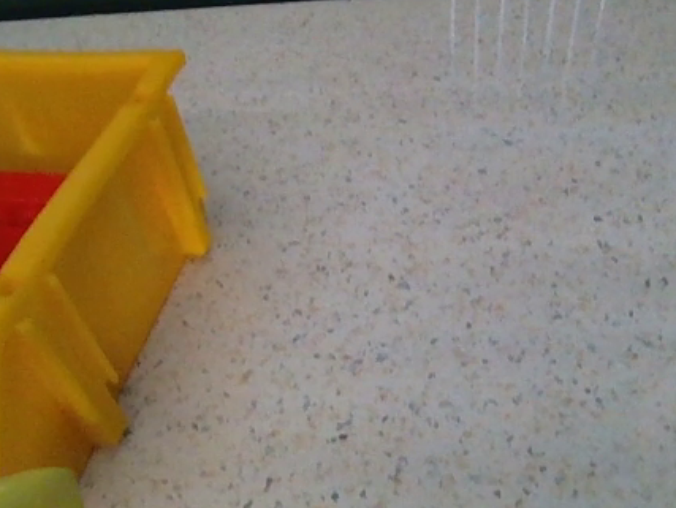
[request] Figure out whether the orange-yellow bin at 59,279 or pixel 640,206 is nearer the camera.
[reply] orange-yellow bin at 59,279
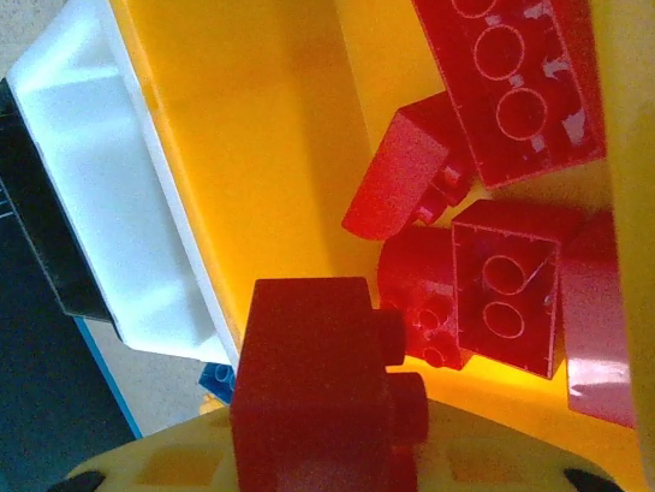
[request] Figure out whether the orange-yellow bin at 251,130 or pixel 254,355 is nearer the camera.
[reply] pixel 254,355
